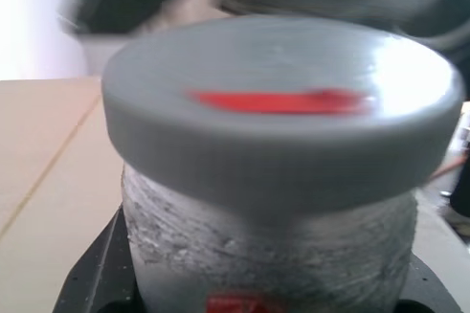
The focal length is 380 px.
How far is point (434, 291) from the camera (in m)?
0.063
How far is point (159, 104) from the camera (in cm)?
5.5
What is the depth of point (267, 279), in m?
0.054
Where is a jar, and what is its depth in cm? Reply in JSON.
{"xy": [272, 258], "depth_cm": 5.4}
